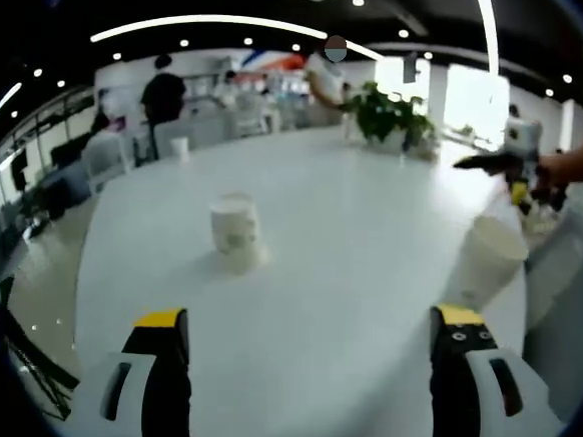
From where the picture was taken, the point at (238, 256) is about 24.7 cm away.
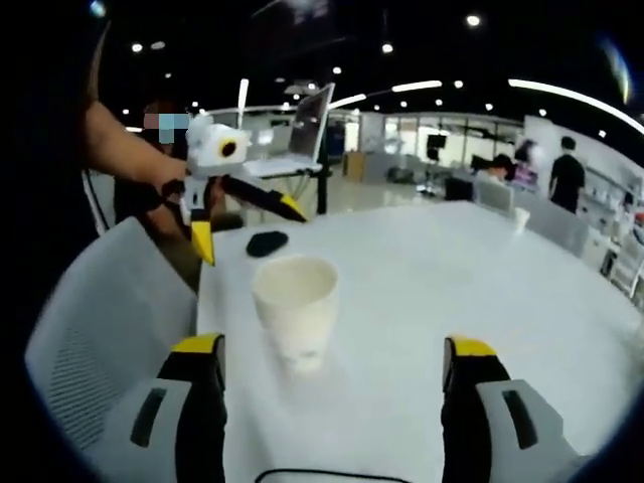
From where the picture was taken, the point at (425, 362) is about 20.2 cm away.
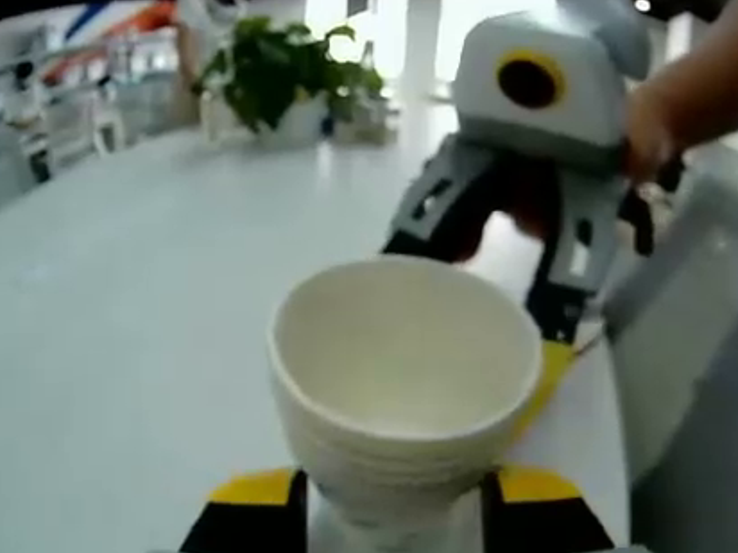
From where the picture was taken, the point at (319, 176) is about 58.8 cm away.
